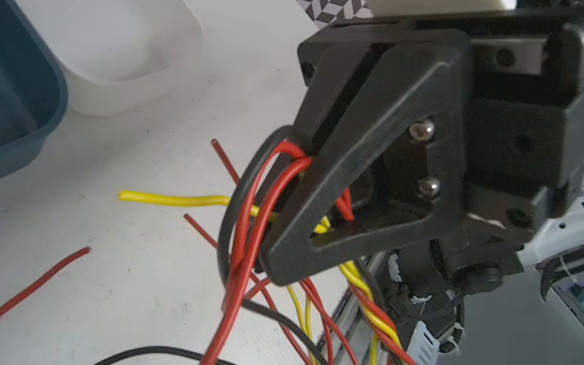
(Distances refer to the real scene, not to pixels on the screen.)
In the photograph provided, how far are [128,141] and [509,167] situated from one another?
35.8cm

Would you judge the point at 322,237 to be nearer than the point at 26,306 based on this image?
Yes

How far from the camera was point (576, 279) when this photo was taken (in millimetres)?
733

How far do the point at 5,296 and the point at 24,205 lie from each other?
0.072 metres

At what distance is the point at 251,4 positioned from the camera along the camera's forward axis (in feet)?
2.219

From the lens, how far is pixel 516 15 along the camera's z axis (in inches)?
4.91

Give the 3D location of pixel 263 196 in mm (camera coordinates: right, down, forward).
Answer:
(-9, 4, 114)

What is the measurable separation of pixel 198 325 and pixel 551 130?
1.028 ft

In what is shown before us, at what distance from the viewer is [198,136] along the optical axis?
0.461 metres

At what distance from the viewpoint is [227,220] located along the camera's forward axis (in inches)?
4.40

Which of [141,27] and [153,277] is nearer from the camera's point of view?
[153,277]

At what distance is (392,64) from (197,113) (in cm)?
38.5

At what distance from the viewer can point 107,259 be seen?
0.328m

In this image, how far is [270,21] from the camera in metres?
0.687

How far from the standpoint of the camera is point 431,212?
0.451 feet

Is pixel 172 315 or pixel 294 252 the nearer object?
pixel 294 252

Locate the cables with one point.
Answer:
(246, 216)

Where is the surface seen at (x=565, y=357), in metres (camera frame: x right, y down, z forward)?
(0.447, 0.269, 0.710)
